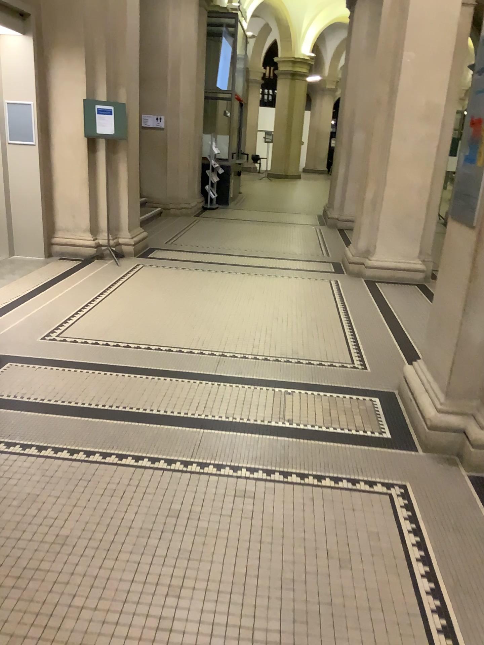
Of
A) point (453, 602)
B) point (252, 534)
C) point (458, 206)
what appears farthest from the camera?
point (458, 206)

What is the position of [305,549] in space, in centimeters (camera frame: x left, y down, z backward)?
(-25, 91, -210)

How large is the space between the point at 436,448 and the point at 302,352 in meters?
1.39

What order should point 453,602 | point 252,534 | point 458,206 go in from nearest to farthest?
point 453,602, point 252,534, point 458,206

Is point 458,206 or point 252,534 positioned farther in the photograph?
point 458,206

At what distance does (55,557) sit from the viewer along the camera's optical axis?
1970 millimetres

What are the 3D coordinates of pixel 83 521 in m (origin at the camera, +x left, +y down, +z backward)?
(0.64, 0.83, -2.16)

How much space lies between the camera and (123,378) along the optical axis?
3.46 m

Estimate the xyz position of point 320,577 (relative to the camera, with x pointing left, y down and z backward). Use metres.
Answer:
(-0.29, 0.96, -1.97)

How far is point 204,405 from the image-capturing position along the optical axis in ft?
10.4

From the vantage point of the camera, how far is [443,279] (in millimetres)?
3016

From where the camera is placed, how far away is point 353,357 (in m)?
4.00

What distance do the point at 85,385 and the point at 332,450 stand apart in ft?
5.10

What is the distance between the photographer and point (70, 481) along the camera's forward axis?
2.40m

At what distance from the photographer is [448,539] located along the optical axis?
219cm

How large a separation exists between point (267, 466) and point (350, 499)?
43 centimetres

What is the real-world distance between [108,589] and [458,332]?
2.01 metres

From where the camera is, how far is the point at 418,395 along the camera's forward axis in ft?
10.0

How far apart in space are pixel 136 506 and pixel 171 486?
7.7 inches

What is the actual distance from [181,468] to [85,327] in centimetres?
208

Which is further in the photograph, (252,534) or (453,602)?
(252,534)

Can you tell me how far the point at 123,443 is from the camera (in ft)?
8.96
